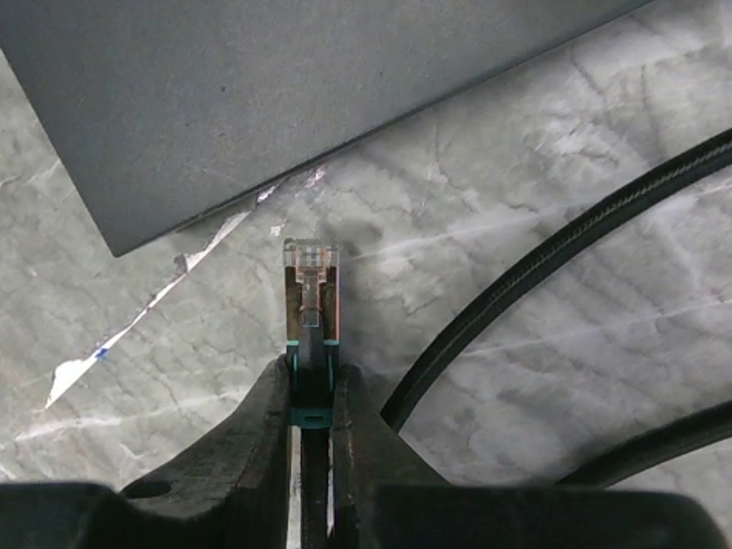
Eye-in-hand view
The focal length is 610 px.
Which lies at a shorter distance from the camera: the point at (211, 454) or the plug @ (310, 276)?
=> The point at (211, 454)
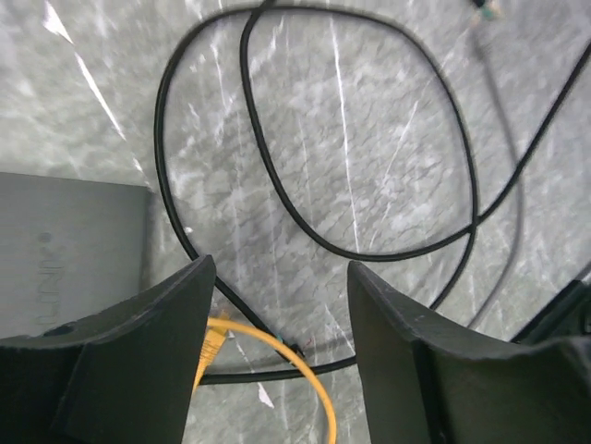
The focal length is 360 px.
Which lies at a shorter distance from the camera: the point at (188, 289) or the flat dark switch box @ (65, 245)?
=> The point at (188, 289)
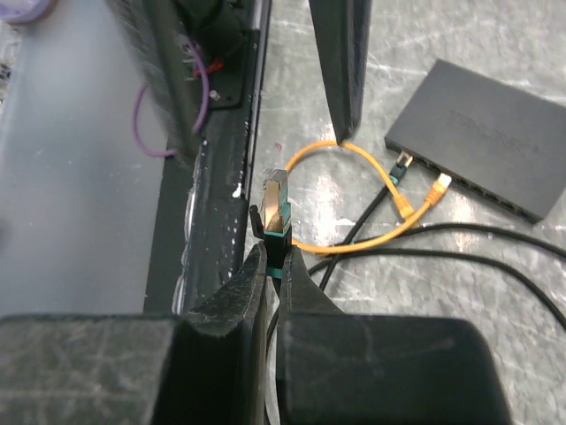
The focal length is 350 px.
Which lies at a shorter distance from the camera: the plug @ (275, 212) or the switch @ (484, 137)?
=> The plug
